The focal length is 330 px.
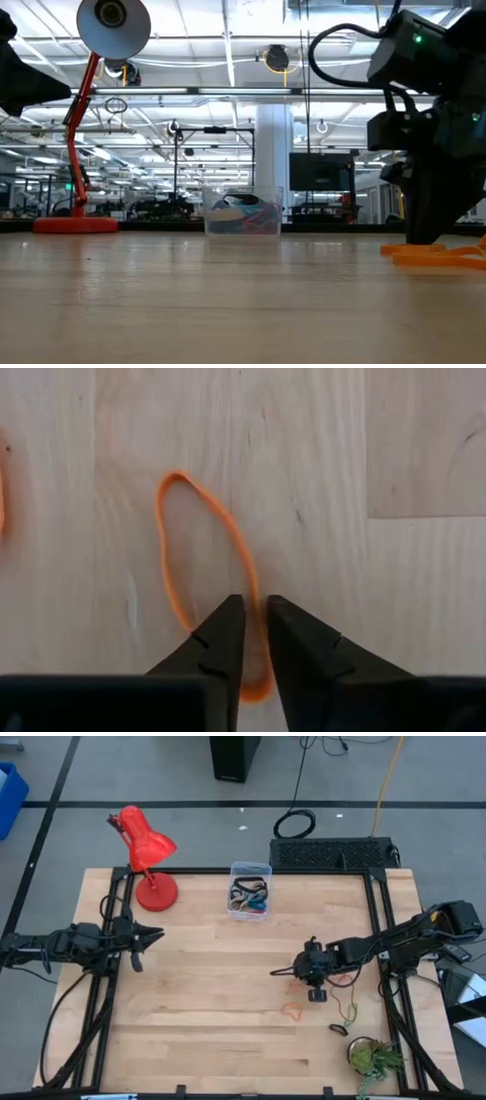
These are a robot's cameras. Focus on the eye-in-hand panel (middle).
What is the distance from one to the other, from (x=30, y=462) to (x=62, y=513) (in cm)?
2.0

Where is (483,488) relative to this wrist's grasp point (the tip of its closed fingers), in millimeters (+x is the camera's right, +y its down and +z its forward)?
(74, -39, 0)

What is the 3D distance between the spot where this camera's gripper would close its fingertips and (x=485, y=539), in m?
0.078

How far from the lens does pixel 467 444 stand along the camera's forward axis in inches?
4.30

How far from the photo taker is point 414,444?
10.8cm

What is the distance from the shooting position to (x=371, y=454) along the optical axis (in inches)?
4.22

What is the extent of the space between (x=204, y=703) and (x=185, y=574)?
70mm

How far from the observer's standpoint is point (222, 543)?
0.104 metres

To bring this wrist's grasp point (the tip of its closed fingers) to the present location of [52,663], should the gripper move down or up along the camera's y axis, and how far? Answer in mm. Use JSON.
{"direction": "down", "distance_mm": 18}

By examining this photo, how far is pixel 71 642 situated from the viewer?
0.101 meters

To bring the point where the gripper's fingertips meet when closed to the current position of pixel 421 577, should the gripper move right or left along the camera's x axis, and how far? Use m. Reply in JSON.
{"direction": "right", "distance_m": 0.053}

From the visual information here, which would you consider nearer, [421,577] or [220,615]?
[220,615]

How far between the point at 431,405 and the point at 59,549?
0.127m

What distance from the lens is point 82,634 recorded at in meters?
0.101

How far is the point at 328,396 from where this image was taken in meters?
0.106

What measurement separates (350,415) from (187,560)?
70mm

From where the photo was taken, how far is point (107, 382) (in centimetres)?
10.1

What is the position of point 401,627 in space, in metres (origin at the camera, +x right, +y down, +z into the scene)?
(0.049, 0.024, 0.105)

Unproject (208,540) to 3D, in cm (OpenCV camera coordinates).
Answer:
(-1.1, -0.3, 10.4)

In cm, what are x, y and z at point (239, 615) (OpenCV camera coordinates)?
(-0.1, 1.8, 8.8)

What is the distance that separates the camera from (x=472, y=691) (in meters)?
0.036

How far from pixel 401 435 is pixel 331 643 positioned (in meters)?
0.075

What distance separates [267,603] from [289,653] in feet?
0.076
